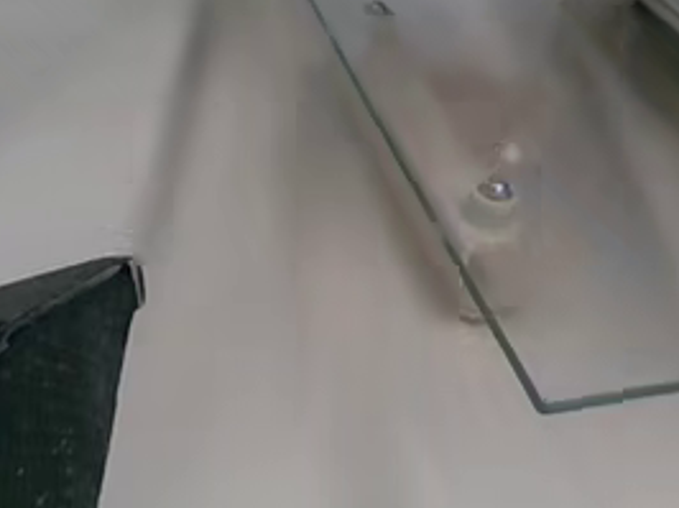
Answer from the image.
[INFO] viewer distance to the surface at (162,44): 36.5 cm.
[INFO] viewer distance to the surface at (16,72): 34.1 cm.
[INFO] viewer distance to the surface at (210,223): 28.7 cm.
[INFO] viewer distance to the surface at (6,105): 32.5 cm.
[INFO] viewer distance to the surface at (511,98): 36.0 cm.
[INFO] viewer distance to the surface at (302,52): 37.2 cm.
